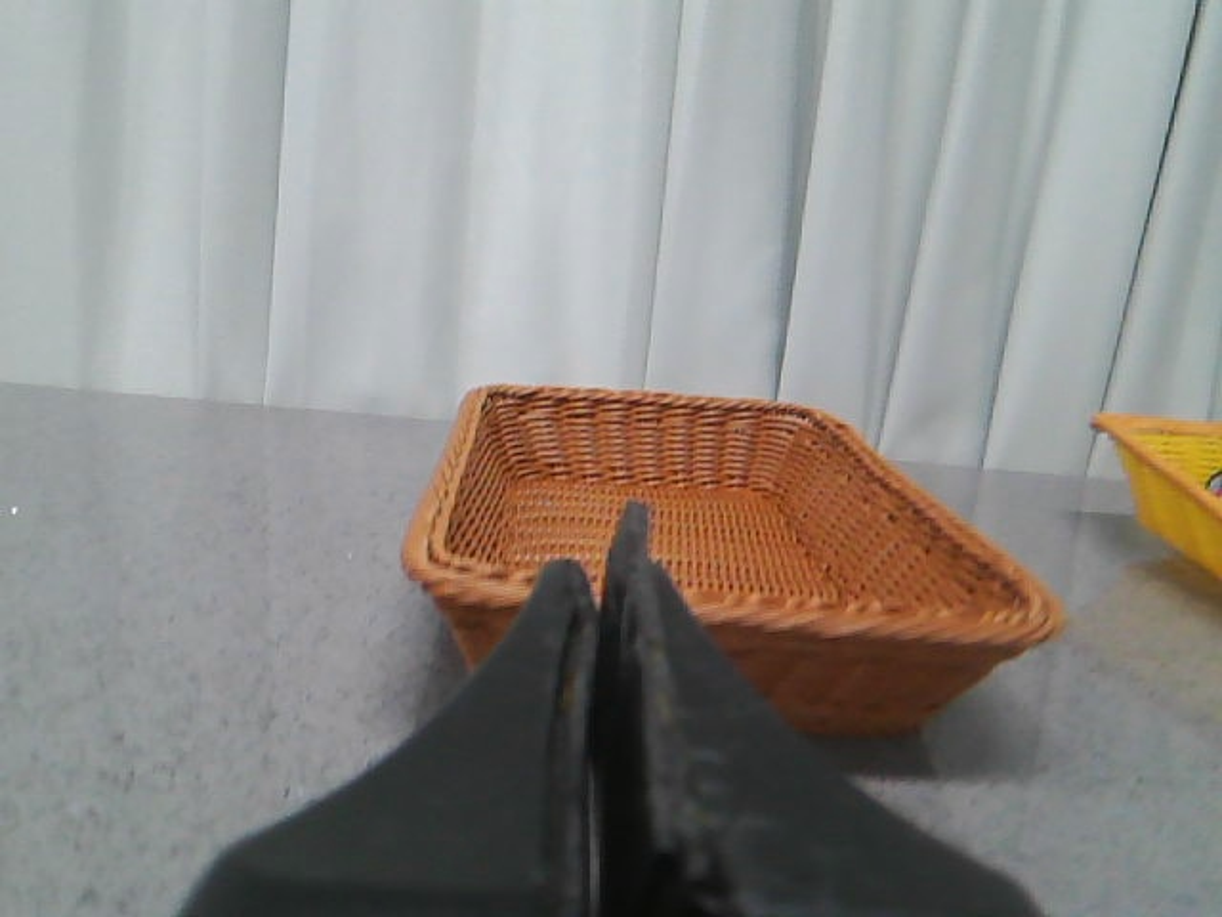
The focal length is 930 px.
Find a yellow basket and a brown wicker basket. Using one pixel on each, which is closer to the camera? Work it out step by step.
Yellow basket: pixel (1177, 491), depth ≈ 56.4 cm
Brown wicker basket: pixel (837, 564), depth ≈ 49.4 cm
Depths: 49.4 < 56.4
Closer to the camera: brown wicker basket
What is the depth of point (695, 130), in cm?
74.9
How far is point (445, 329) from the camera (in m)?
0.80
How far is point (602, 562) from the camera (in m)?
0.48
